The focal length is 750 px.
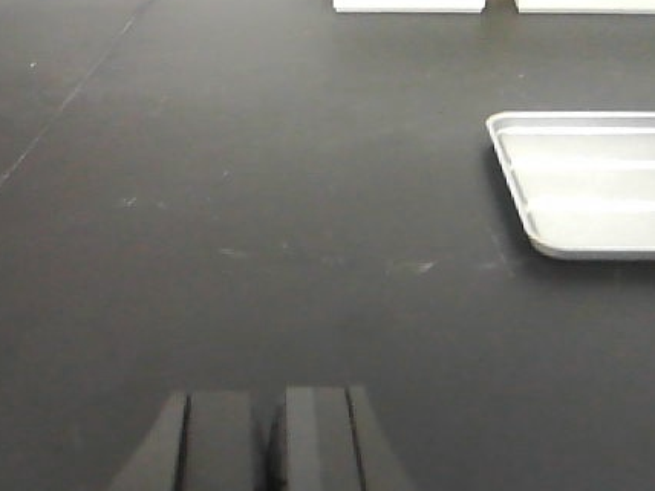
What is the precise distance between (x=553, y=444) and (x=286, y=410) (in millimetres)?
208

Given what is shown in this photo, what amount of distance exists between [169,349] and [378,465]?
239 mm

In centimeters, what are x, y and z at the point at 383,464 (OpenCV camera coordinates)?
(0.7, 2.8, 9.8)

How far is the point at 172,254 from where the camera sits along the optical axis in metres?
0.380

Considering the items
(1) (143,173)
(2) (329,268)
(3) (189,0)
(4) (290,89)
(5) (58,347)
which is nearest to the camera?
(5) (58,347)

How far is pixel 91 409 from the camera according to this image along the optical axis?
295 mm

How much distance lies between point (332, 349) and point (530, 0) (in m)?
0.452

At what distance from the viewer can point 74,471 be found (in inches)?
10.68

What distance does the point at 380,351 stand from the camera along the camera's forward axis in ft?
1.070

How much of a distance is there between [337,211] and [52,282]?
0.154 meters

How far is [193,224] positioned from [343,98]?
0.180 meters

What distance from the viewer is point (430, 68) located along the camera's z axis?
576 millimetres

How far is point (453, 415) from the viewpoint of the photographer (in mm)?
299

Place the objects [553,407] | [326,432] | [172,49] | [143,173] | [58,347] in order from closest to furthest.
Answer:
[326,432]
[553,407]
[58,347]
[143,173]
[172,49]

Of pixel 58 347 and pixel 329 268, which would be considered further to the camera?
pixel 329 268

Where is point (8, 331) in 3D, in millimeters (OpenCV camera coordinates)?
(-143, 39, 330)

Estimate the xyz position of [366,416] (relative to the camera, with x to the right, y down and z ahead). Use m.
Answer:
(0.006, 0.025, 0.109)

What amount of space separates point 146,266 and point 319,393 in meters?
0.273

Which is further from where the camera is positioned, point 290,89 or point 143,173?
point 290,89

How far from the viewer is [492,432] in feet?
0.958

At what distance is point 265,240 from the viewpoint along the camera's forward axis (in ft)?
1.279

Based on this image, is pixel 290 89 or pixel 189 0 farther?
pixel 189 0

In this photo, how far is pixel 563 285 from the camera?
364mm
